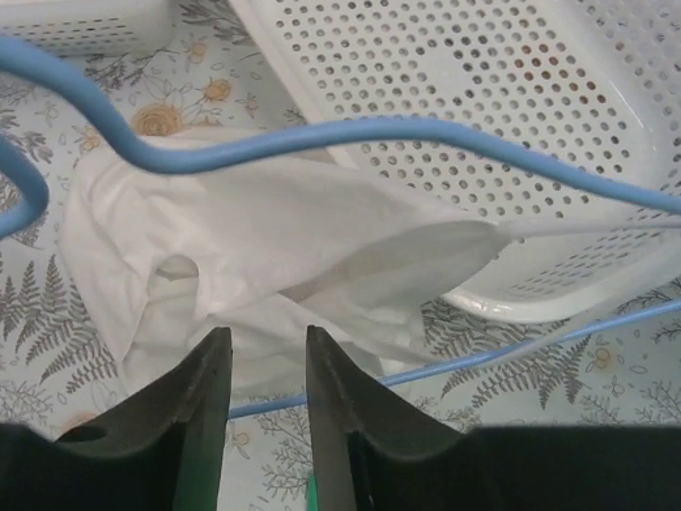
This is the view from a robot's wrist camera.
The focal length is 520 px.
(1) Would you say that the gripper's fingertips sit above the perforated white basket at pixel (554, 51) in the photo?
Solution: No.
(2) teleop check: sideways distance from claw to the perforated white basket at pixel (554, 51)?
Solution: 205 mm right.
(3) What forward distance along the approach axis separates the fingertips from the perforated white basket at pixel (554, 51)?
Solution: Roughly 280 mm.
